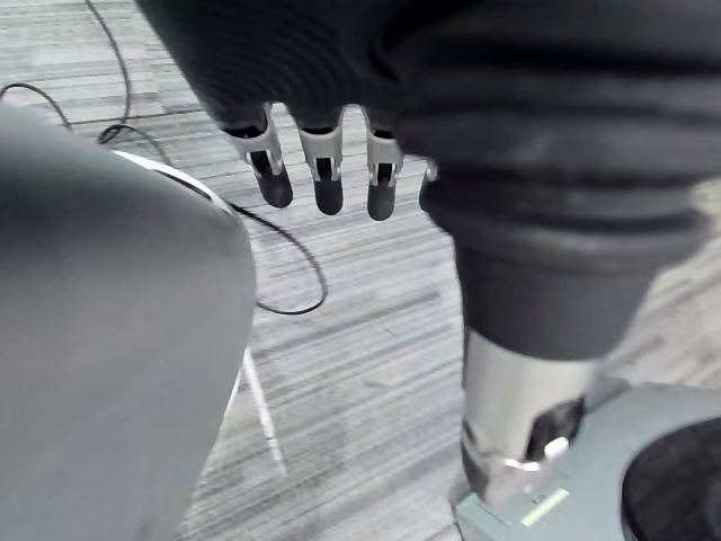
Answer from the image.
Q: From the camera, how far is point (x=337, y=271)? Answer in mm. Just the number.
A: 637
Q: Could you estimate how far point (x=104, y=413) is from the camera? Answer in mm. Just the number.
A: 107
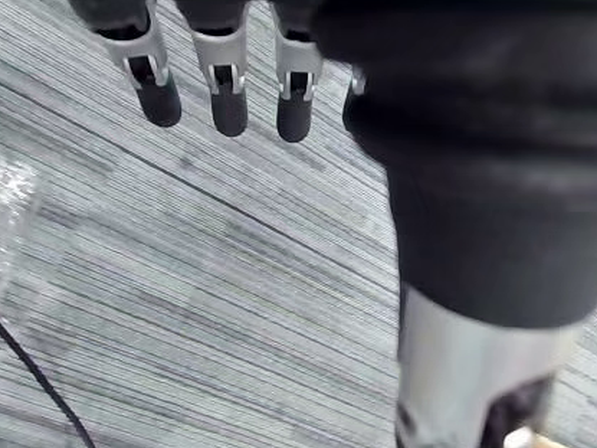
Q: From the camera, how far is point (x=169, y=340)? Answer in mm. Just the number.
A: 552
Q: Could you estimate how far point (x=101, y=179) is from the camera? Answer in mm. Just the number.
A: 511
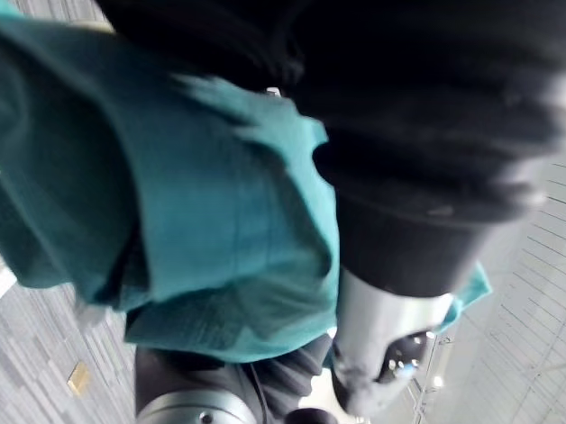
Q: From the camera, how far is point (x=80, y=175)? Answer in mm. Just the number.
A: 95
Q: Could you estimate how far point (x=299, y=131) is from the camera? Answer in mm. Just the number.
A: 80
